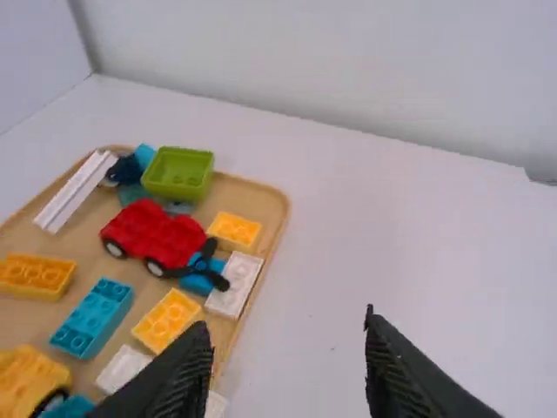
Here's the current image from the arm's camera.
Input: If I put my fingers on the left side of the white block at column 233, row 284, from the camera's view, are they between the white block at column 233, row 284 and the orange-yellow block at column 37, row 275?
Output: yes
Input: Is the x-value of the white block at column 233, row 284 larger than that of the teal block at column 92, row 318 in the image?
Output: yes
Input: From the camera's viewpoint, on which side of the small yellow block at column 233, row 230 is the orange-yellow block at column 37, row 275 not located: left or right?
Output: right
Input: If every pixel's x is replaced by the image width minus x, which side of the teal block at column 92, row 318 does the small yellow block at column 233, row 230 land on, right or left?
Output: left
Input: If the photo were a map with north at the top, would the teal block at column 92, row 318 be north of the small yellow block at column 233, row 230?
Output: no
